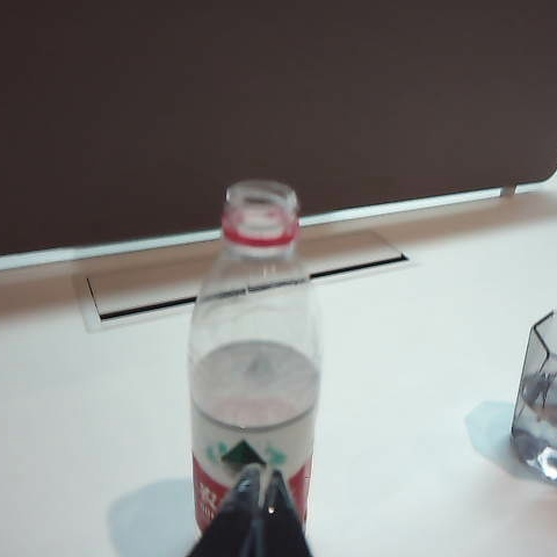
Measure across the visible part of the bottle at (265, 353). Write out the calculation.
Physical span ≈ 5.9 cm
Endpoints: (189, 357), (319, 351)
Apparent span = √((319 - 189)² + (357 - 351)²) = 130 px
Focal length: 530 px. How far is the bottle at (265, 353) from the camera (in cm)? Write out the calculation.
Distance from the camera = focal length · physical span / apparent span = 530 · 5.9 / 130 = 24.1 cm
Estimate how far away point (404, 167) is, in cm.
77.2
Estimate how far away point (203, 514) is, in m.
0.276
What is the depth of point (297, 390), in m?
0.236
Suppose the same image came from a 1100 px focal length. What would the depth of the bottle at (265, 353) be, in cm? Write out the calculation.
Distance from the camera = focal length · physical span / apparent span = 1100 · 5.9 / 130 = 49.9 cm
